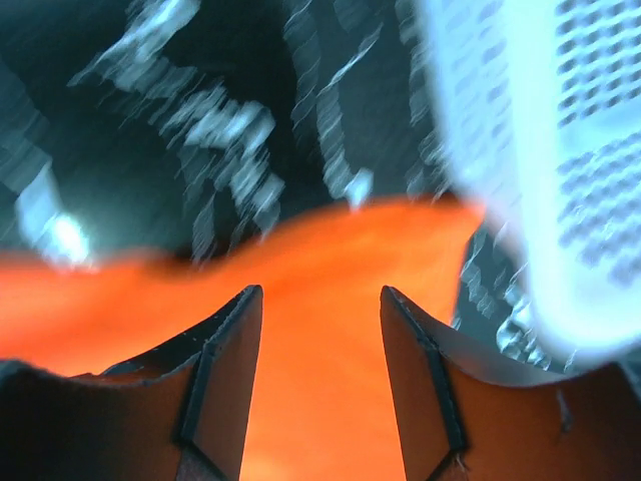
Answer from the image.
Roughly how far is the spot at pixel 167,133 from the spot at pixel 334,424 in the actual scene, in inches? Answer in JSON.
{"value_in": 7.9}
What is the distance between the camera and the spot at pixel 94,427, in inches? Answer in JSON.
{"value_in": 1.9}
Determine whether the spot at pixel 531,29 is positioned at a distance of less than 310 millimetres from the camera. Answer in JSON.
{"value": true}
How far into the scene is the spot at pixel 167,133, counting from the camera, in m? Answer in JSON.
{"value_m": 0.172}
